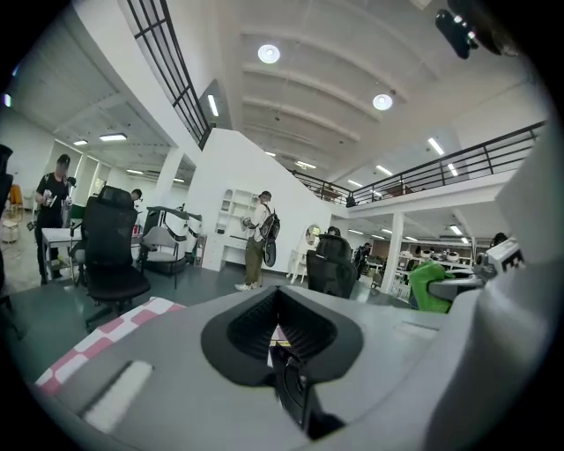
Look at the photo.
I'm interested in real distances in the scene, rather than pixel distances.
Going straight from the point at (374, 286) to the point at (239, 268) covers 429 cm.
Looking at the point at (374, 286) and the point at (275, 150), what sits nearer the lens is the point at (374, 286).
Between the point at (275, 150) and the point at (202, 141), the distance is 515 cm.
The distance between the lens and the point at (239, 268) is 320 cm.
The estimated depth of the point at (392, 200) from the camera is 326 cm.
